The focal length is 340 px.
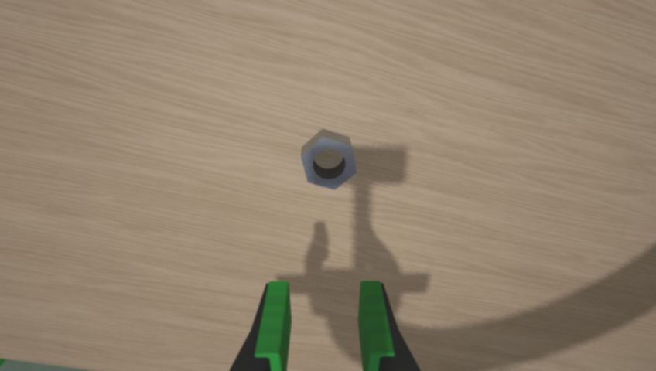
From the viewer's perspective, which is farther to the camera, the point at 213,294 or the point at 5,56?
the point at 213,294

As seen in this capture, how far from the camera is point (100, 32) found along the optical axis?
22.6 centimetres

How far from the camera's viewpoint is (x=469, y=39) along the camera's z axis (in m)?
0.235

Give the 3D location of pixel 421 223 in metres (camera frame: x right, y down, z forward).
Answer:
(0.085, 0.035, 0.304)

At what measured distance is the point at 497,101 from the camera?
0.255 meters

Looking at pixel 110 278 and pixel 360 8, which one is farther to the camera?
pixel 110 278

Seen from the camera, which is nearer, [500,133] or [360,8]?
[360,8]

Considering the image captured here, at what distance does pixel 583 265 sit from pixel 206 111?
0.378 meters

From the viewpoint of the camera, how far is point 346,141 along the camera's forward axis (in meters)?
0.253

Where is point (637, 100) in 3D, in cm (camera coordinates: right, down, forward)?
(23.8, -6.5, 25.8)

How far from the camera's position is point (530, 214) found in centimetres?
30.3

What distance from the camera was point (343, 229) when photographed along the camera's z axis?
0.304 metres

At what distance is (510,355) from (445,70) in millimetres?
343

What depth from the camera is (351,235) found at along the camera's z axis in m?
0.307

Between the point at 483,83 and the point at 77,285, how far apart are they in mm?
403

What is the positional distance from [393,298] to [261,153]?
201 millimetres

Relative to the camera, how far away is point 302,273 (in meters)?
0.326
